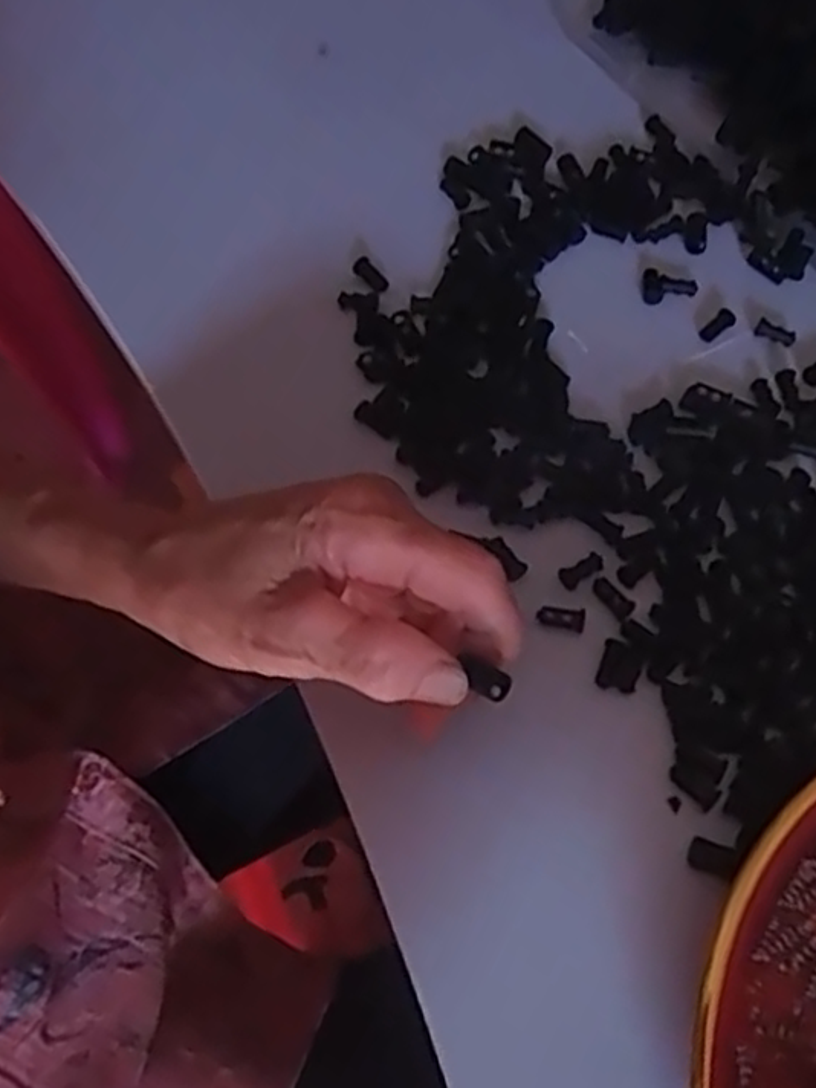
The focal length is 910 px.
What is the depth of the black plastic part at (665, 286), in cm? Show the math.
Edges: (641, 277), (695, 293)
Physical size: about 2.4 cm
Size in the image = sqrt((695 - 641)^2 + (293 - 277)^2) = 56 px
Depth = focal length * physical size / size in the image = 910 * 2.4 / 56 = 39.0 cm
